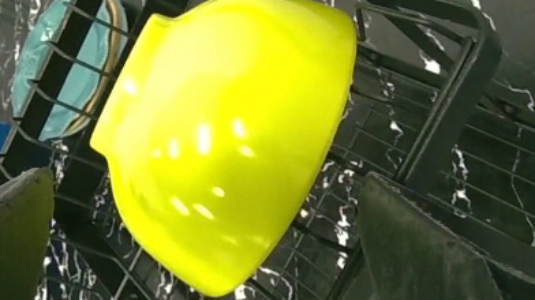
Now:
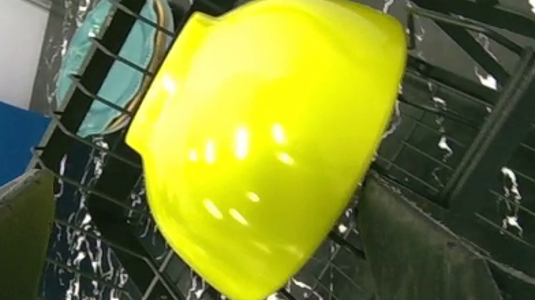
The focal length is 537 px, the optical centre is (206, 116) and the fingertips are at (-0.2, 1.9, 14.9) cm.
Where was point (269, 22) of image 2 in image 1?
[227, 21]
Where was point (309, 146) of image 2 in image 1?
[269, 139]
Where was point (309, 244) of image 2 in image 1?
[274, 234]
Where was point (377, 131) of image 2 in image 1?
[333, 121]
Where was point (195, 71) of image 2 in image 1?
[155, 72]
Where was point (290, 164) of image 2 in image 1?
[252, 157]
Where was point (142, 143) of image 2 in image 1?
[107, 144]
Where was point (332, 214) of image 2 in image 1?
[295, 203]
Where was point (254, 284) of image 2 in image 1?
[223, 275]
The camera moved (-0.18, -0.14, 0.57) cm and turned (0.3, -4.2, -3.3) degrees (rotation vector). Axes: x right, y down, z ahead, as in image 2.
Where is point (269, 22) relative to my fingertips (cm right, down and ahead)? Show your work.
Match in image 1: (227, 21)
Lens distortion: small
Corrected for the turn = (227, 21) rotated by (-0.3, 4.2, 3.3) degrees = (272, 26)
Parallax in y = 26 - 22 = 4 px, too small to triangulate
Depth by eye ~ 15.8 cm
Right of the camera = (x - centre x) * depth / focal length = (269 - 206) * 15.8 / 537 = 1.9 cm
Down from the camera = (y - centre y) * depth / focal length = (22 - 116) * 15.8 / 537 = -2.8 cm
Offset = (right, down, depth) - fingertips = (1.9, -2.8, 15.8) - (-0.2, 1.9, 14.9) = (2.1, -4.7, 0.9) cm
Would closing now pinch that exact spot? no
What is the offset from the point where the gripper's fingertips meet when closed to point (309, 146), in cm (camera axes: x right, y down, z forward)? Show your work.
Match in image 1: (269, 139)
Lens distortion: small
Corrected for the turn = (269, 139) rotated by (-0.3, 4.2, 3.3) degrees = (308, 147)
Parallax in x = 308 - 309 = -1 px, too small to triangulate
Depth by eye ~ 13.9 cm
Right of the camera = (x - centre x) * depth / focal length = (309 - 206) * 13.9 / 537 = 2.7 cm
Down from the camera = (y - centre y) * depth / focal length = (146 - 116) * 13.9 / 537 = 0.8 cm
Offset = (right, down, depth) - fingertips = (2.7, 0.8, 13.9) - (-0.2, 1.9, 14.9) = (2.9, -1.1, -1.0) cm
Would closing now pinch that exact spot? maybe
